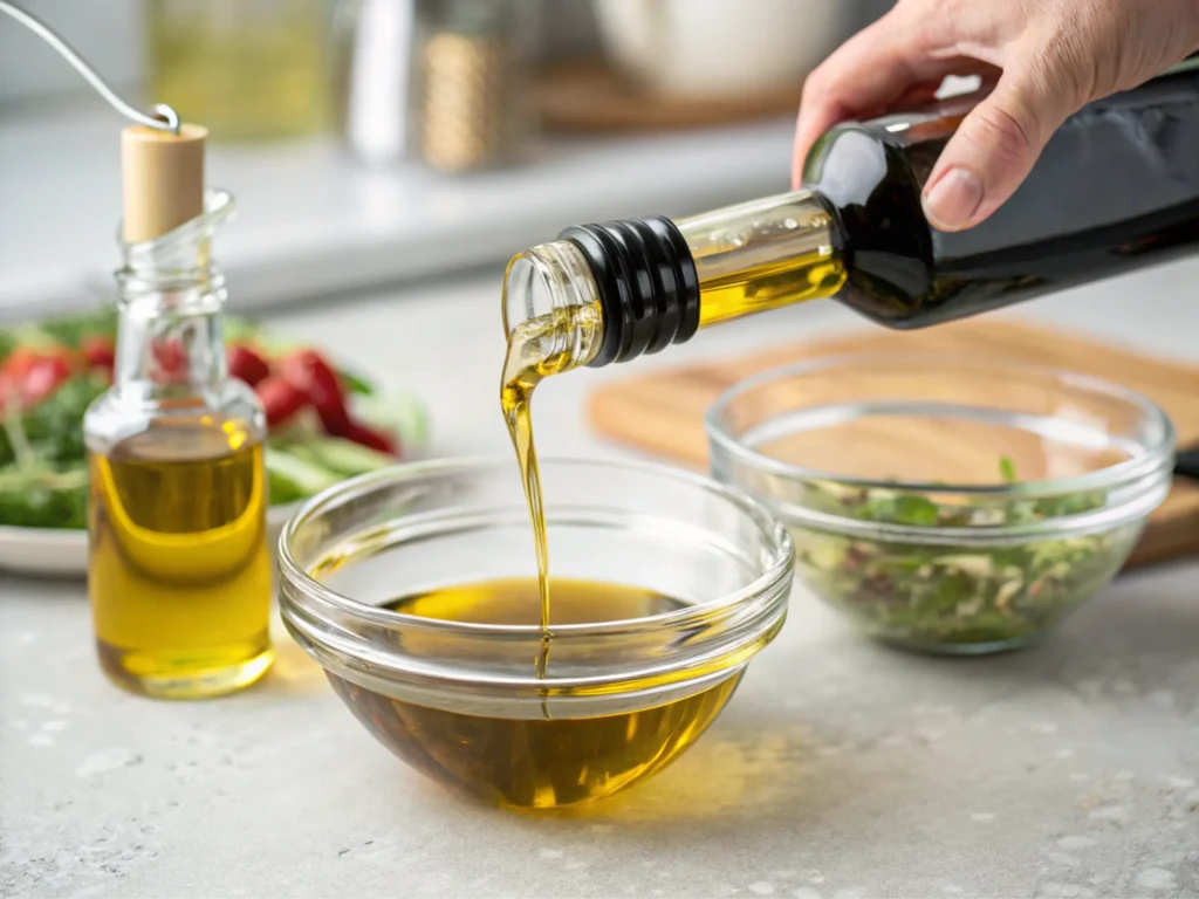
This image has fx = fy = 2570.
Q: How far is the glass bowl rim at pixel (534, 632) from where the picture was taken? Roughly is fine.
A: 627 mm
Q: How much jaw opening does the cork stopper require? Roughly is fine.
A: 23 mm
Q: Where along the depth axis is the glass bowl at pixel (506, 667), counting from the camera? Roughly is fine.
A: 631 mm
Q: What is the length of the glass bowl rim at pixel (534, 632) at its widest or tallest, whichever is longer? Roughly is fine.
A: 134 mm
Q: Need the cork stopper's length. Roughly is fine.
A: 33 mm
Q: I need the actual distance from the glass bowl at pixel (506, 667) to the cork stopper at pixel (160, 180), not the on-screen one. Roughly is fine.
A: 169 mm
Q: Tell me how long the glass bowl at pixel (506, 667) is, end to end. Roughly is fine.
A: 127 mm
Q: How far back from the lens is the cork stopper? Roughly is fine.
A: 692 mm
